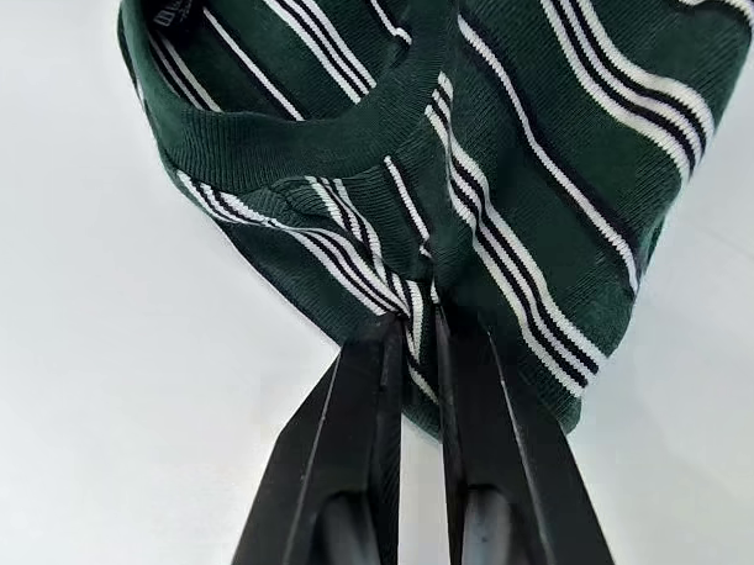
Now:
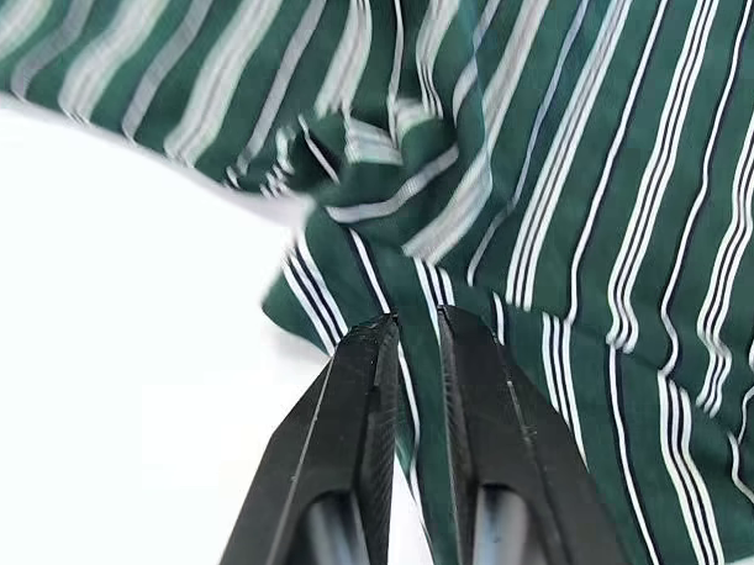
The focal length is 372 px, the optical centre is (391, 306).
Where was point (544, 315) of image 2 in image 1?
moved
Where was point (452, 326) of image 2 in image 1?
on the gripper
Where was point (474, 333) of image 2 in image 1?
on the gripper
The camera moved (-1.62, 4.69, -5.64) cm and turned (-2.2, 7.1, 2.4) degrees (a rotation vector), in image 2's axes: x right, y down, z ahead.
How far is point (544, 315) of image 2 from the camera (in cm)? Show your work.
Match in image 1: it moved, so can't triangulate
Estimated depth: about 14.8 cm
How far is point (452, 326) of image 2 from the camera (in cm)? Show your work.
Match in image 1: it moves with the camera, so can't triangulate
Estimated depth: about 8.1 cm
